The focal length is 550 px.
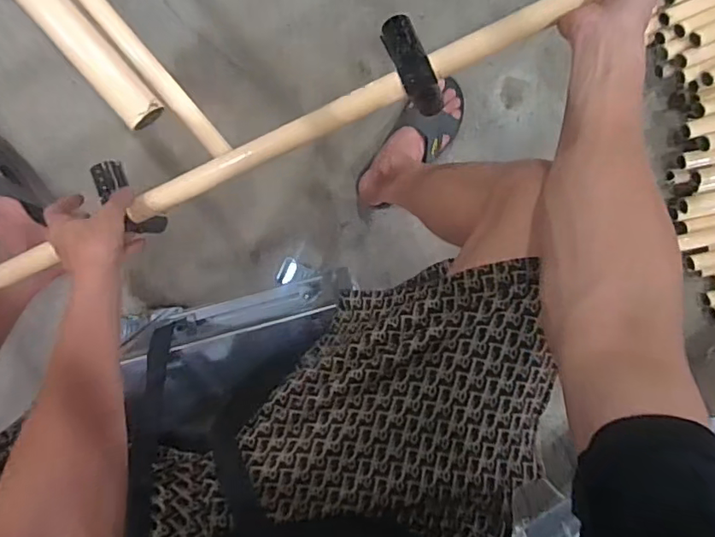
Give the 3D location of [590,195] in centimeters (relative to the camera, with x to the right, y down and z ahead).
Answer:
(16.9, -5.4, 39.4)

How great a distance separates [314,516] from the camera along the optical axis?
0.475 metres

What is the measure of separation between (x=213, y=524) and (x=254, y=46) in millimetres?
724

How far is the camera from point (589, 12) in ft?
1.523

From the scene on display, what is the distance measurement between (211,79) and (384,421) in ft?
2.218

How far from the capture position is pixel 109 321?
495 mm

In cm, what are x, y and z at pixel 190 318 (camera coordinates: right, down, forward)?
(-24.1, 6.9, 80.6)

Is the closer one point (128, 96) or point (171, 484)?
point (128, 96)

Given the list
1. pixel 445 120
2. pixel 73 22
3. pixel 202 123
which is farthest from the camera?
pixel 445 120

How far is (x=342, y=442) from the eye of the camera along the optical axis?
48.5 centimetres

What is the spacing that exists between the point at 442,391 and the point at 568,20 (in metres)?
0.349

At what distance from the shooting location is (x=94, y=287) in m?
0.496

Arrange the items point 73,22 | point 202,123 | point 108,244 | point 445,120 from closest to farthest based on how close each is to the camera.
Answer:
point 73,22 → point 108,244 → point 202,123 → point 445,120

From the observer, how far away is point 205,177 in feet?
1.936

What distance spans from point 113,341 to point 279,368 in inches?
7.00

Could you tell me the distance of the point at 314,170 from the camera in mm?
914

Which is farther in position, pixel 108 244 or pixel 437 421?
pixel 108 244

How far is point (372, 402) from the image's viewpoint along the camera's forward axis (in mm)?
489

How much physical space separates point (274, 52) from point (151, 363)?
569mm

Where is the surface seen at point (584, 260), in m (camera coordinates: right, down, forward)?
(0.155, -0.007, 0.376)

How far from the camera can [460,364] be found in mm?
473

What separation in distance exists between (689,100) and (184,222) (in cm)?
86.9

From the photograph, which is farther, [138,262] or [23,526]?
[138,262]
